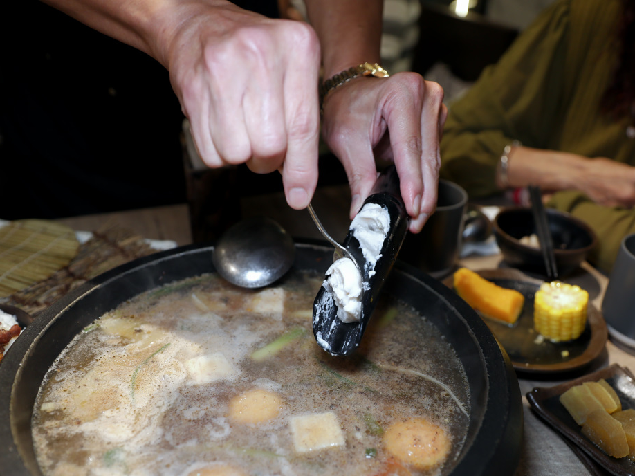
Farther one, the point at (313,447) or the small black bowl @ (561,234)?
The small black bowl @ (561,234)
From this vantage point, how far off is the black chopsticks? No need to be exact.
0.62 meters
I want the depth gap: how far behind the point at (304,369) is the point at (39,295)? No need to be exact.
0.10 meters
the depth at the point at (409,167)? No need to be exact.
0.43 meters
